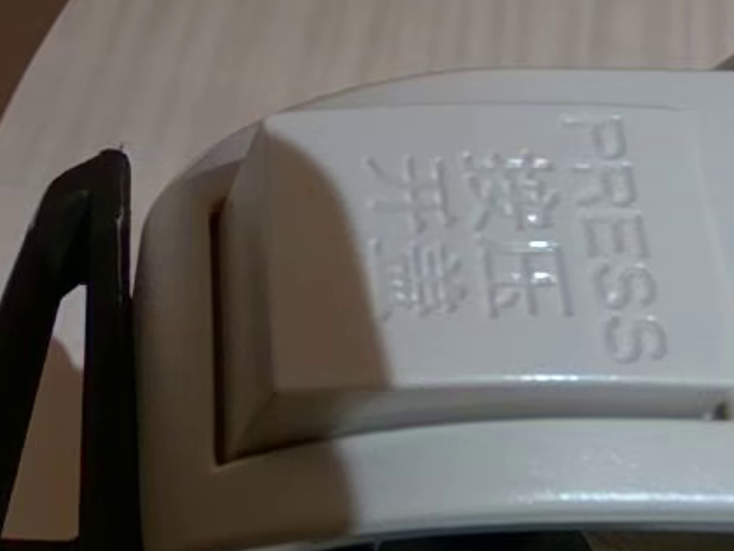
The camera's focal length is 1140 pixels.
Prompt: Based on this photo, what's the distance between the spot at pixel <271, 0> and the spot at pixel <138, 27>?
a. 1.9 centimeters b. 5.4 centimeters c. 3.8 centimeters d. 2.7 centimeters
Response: c

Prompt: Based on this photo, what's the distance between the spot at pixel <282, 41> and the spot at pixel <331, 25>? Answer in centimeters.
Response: 1.5 centimeters

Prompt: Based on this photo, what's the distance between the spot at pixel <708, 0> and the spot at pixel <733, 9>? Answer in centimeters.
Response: 0.7 centimeters

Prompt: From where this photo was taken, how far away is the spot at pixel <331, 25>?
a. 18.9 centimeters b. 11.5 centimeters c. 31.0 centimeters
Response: c

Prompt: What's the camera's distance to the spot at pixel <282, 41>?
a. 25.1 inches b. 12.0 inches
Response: b

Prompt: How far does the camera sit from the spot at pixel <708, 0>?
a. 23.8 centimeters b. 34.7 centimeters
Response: b

